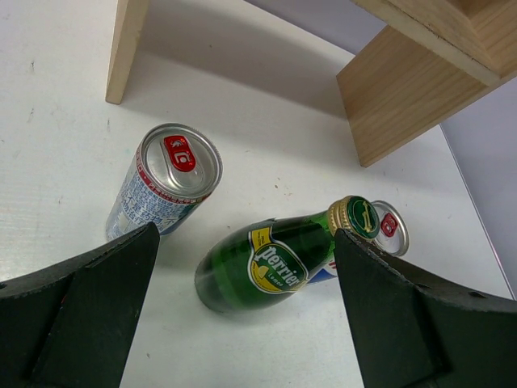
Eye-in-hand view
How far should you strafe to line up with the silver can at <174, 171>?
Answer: Left 42mm
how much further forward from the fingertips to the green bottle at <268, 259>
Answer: 20mm
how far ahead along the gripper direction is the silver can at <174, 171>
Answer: 46mm
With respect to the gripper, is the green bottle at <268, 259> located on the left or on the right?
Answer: Right
